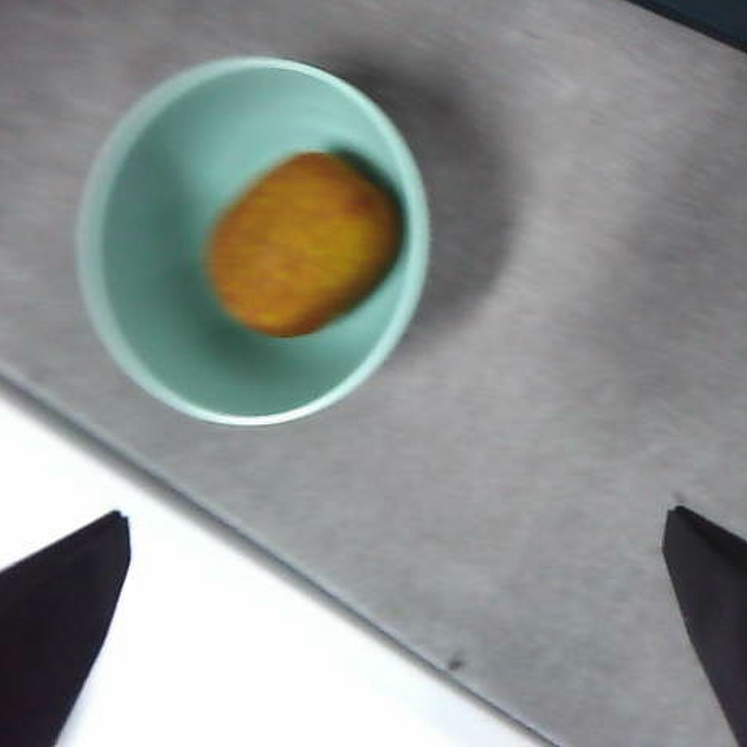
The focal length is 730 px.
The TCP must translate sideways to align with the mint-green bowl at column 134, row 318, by 94 mm to the left.
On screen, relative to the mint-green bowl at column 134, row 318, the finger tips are lower.
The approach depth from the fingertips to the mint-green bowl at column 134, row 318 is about 143 mm.
